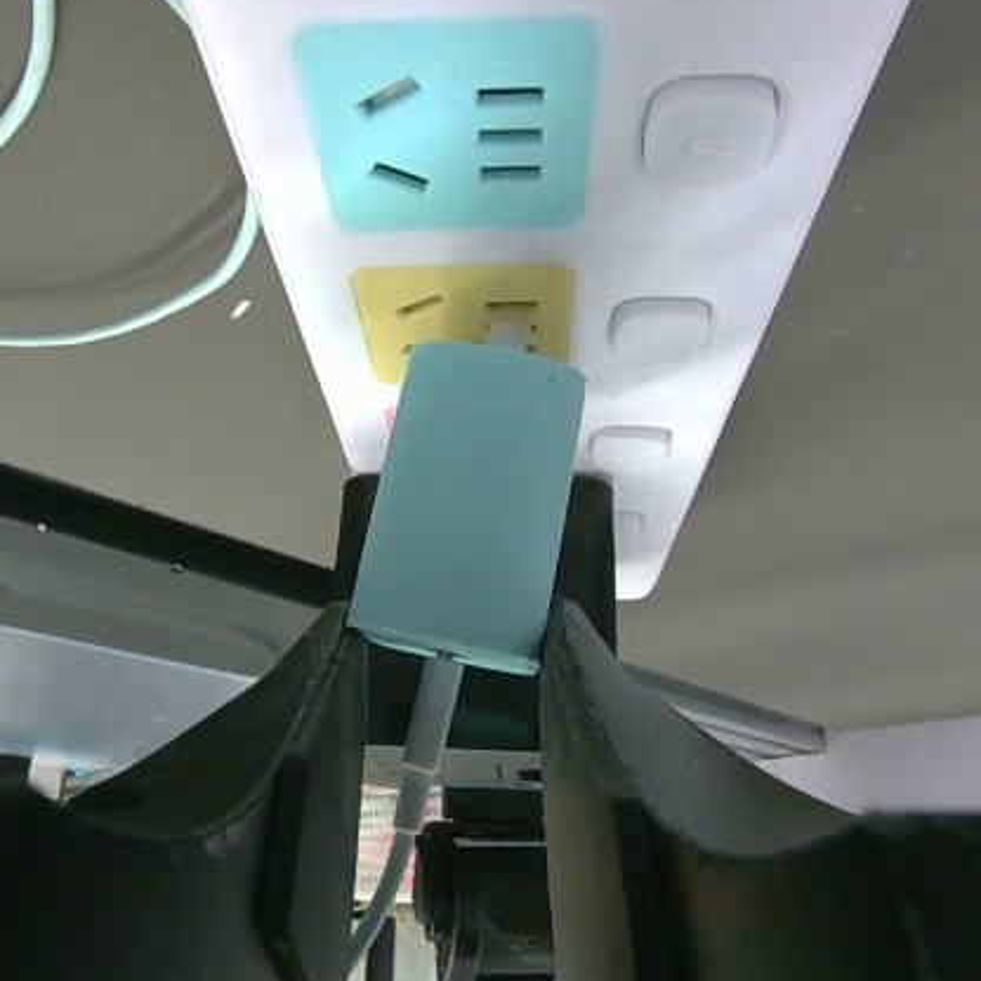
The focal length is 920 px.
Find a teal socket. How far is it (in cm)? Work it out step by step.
Pixel: (444, 123)
Opposite edges: (311, 128), (590, 121)
Apparent span = sqrt((590 - 311)^2 + (128 - 121)^2) = 279 px
Physical span ≈ 3.4 cm
Distance = focal length * physical span / apparent span = 920 * 3.4 / 279 = 11.2 cm
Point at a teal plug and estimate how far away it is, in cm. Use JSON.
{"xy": [465, 505], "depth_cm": 12.8}
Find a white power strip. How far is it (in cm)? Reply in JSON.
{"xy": [741, 281], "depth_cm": 13.8}
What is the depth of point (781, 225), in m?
0.126
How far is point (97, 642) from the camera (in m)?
0.436
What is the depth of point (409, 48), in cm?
10.1
